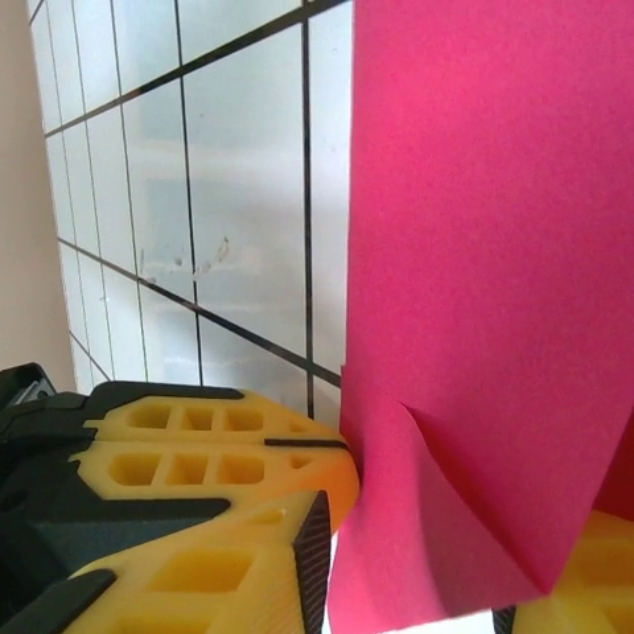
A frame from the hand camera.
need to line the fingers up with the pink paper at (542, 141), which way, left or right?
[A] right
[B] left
A
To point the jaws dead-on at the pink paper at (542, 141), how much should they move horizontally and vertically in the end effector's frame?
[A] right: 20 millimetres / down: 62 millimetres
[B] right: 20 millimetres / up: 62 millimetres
B
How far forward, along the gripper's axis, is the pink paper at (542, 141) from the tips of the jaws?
15 millimetres
